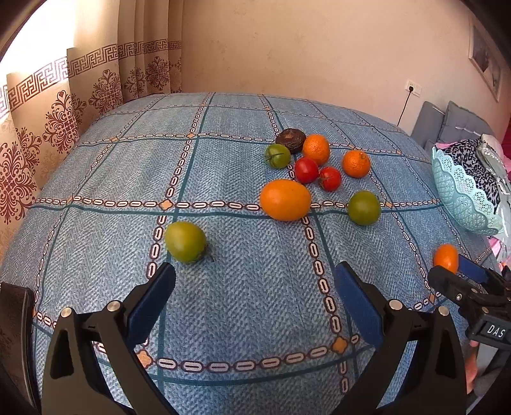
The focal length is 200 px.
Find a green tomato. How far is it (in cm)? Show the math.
Location: (277, 156)
Edges: (264, 156), (290, 156)
Size in the image = 290 - 264 = 26 px
Real size ≈ 2.9 cm
Depth = focal length * real size / size in the image = 200 * 2.9 / 26 = 22.3 cm
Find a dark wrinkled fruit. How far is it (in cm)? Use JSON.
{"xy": [291, 137], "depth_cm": 24.2}
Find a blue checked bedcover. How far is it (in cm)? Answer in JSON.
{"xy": [251, 327], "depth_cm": 11.1}
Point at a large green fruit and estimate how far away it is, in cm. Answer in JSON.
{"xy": [364, 209], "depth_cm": 16.4}
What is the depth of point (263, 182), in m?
0.207
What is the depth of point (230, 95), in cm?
42.6
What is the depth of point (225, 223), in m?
0.161
